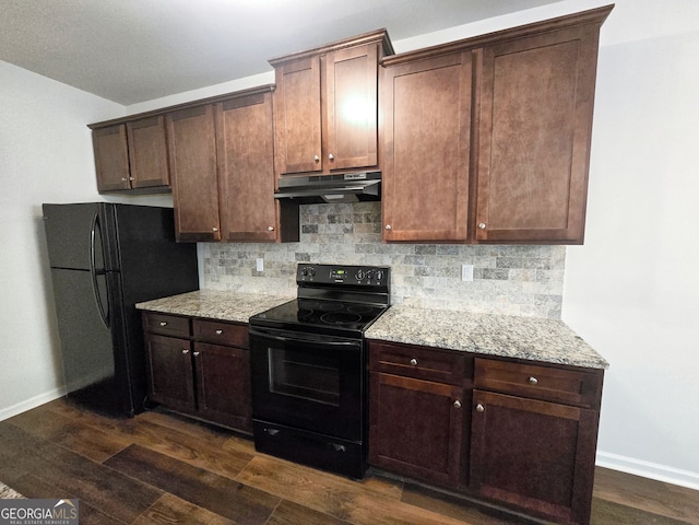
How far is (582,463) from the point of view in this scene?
134cm

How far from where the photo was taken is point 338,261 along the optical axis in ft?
7.75

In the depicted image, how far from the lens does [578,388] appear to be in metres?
1.33

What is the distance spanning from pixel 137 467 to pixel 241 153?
7.10ft

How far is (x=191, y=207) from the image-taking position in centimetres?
242

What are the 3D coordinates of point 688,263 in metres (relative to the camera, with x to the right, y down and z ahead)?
(1.81, 0.00, 1.60)

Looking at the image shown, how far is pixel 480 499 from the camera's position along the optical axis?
164cm

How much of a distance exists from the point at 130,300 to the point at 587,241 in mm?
3147

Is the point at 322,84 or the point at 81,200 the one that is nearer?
the point at 322,84

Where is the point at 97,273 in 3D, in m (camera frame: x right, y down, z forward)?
(-1.85, 0.08, 2.21)

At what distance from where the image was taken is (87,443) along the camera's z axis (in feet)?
6.87

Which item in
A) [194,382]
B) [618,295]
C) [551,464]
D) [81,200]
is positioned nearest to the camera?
[551,464]

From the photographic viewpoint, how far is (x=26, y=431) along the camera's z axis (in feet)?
7.28

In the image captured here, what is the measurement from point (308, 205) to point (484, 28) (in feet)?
5.34

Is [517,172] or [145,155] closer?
[517,172]

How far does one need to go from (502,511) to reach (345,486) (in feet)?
2.76

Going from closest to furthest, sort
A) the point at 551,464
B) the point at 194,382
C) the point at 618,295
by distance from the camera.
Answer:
the point at 551,464, the point at 618,295, the point at 194,382

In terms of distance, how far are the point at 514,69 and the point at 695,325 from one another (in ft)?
5.47

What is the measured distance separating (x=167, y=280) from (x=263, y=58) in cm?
196

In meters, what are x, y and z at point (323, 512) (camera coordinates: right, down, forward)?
(-0.13, 1.31, 1.58)

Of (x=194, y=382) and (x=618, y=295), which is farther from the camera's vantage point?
(x=194, y=382)

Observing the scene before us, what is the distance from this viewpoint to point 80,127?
2.75 metres

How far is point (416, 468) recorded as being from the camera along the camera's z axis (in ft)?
5.38
